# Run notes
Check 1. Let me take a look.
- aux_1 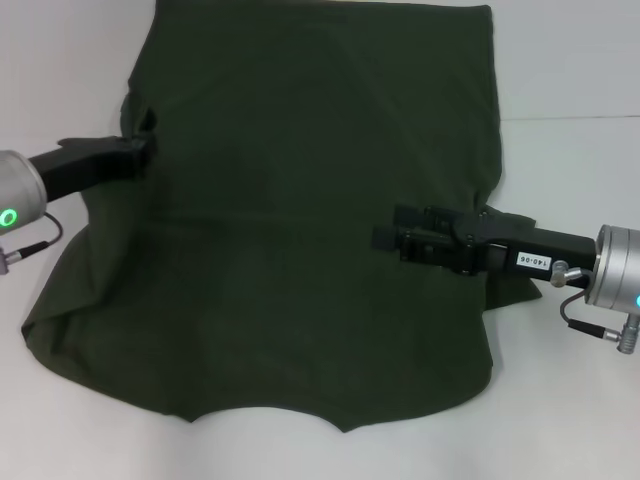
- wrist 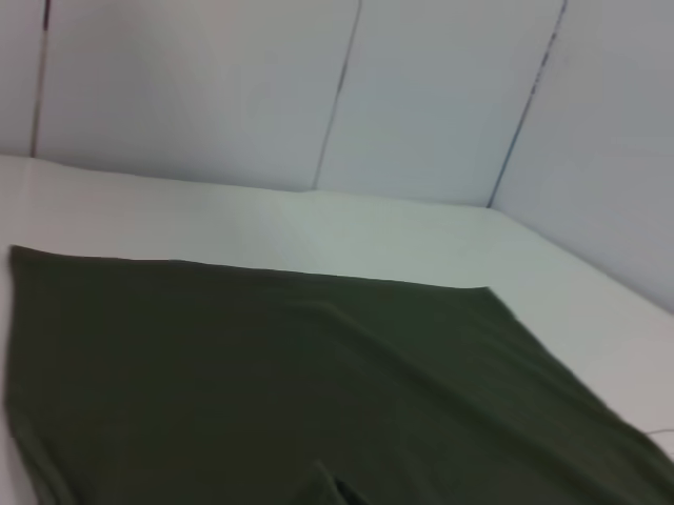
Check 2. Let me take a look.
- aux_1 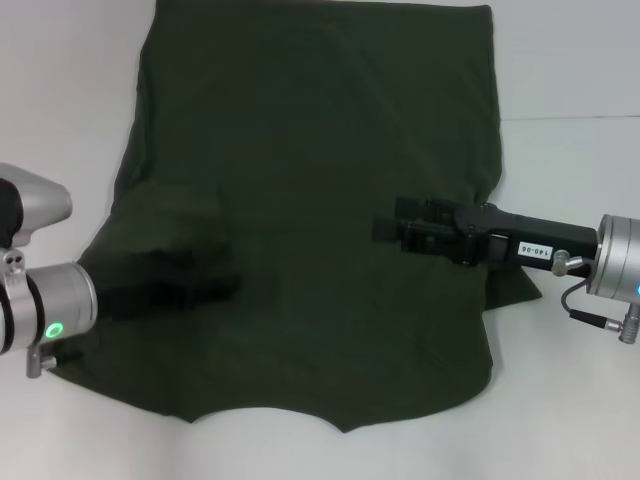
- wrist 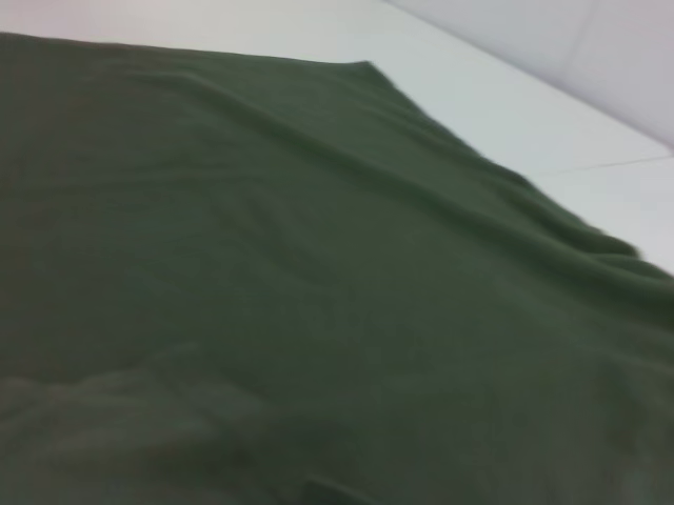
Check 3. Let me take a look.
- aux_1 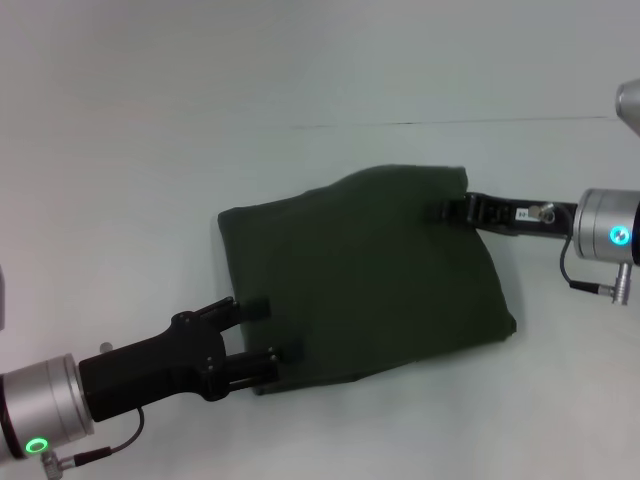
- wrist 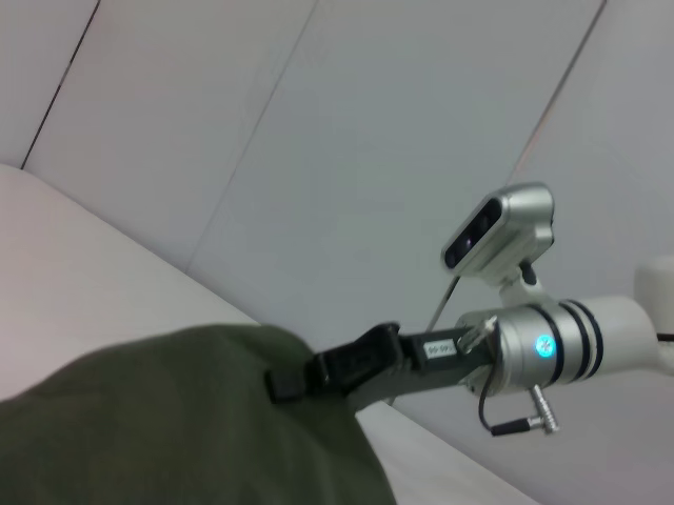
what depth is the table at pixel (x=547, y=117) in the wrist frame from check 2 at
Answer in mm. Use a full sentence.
The table at pixel (x=547, y=117) in the wrist frame from check 2 appears at a camera distance of 780 mm.
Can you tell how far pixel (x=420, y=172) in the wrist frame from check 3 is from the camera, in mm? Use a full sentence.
The distance from the camera to pixel (x=420, y=172) in the wrist frame from check 3 is 880 mm.
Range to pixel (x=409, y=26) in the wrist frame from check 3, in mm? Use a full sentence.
Along the camera's viewing axis, pixel (x=409, y=26) in the wrist frame from check 3 is 909 mm out.
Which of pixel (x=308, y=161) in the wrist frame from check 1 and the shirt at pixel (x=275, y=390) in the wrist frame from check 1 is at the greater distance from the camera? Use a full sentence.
Of pixel (x=308, y=161) in the wrist frame from check 1 and the shirt at pixel (x=275, y=390) in the wrist frame from check 1, the camera is farther from pixel (x=308, y=161) in the wrist frame from check 1.
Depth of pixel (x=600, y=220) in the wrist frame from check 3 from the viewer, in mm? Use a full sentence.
Pixel (x=600, y=220) in the wrist frame from check 3 appears at a camera distance of 780 mm.
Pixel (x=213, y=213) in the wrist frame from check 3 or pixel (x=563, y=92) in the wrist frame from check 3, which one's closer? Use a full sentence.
Of pixel (x=563, y=92) in the wrist frame from check 3 and pixel (x=213, y=213) in the wrist frame from check 3, nearest the camera position is pixel (x=563, y=92) in the wrist frame from check 3.
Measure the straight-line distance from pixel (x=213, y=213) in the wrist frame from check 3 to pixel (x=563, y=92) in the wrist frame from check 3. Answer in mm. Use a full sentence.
A straight line from pixel (x=213, y=213) in the wrist frame from check 3 to pixel (x=563, y=92) in the wrist frame from check 3 would be 535 mm long.
